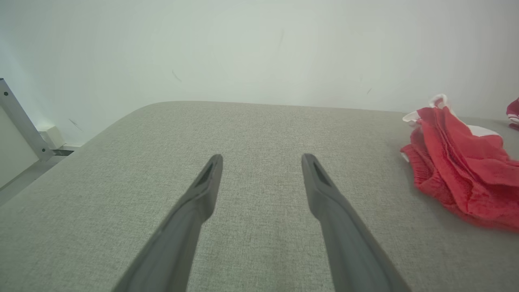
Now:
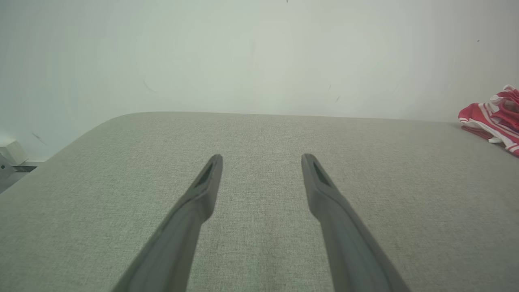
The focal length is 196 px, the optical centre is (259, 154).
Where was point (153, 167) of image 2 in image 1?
[184, 155]
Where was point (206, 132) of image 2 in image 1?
[235, 122]
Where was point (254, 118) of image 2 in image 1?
[282, 109]
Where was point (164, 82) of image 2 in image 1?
[191, 71]
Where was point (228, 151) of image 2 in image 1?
[258, 141]
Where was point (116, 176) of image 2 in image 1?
[149, 163]
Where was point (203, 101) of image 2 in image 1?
[229, 91]
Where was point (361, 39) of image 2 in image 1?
[400, 25]
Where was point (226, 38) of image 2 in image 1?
[255, 26]
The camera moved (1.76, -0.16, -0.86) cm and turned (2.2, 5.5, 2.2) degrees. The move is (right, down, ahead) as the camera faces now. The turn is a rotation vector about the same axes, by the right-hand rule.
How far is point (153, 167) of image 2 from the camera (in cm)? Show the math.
In image 1: (184, 155)
Lens distortion: small
Corrected for the turn = (184, 155) rotated by (-2.2, -5.5, -2.2) degrees = (162, 166)
Parallax in x = 162 - 153 = 9 px, too small to triangulate
Depth by eye: about 27.5 cm
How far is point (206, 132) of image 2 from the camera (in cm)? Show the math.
In image 1: (235, 122)
Lens distortion: small
Corrected for the turn = (235, 122) rotated by (-2.2, -5.5, -2.2) degrees = (215, 131)
Parallax in x = 215 - 206 = 9 px, too small to triangulate
Depth by eye: about 36.4 cm
